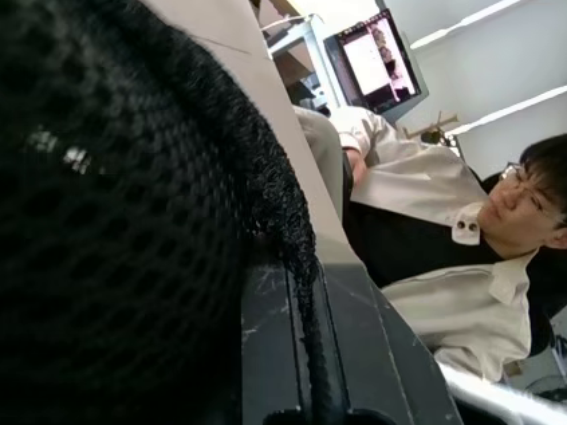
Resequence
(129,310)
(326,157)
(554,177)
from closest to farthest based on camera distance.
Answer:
(129,310) → (326,157) → (554,177)

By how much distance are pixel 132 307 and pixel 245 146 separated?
2.8 cm

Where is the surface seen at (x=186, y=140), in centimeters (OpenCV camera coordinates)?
(-1.3, -1.0, 6.9)

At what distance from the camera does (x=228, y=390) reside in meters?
0.059

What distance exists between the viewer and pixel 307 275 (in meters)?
0.073

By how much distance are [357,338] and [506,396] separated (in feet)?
0.091

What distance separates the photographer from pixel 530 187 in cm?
102.6

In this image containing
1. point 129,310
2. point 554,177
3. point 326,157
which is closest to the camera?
point 129,310

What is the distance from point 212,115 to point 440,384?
0.045 m

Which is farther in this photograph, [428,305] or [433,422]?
[428,305]

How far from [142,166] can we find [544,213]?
1.064m

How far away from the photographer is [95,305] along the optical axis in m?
0.057

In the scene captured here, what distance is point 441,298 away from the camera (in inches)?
40.38

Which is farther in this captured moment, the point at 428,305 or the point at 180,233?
the point at 428,305

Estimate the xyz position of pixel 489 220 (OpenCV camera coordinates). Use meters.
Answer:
(0.394, 0.016, 1.053)

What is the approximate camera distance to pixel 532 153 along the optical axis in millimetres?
1056

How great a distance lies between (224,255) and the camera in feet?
0.231

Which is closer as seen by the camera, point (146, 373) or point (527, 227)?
point (146, 373)

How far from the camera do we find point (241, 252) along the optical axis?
0.074 m

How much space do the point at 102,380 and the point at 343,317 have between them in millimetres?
30

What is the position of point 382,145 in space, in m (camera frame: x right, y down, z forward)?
(0.215, -0.147, 1.185)

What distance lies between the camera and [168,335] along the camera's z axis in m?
0.065
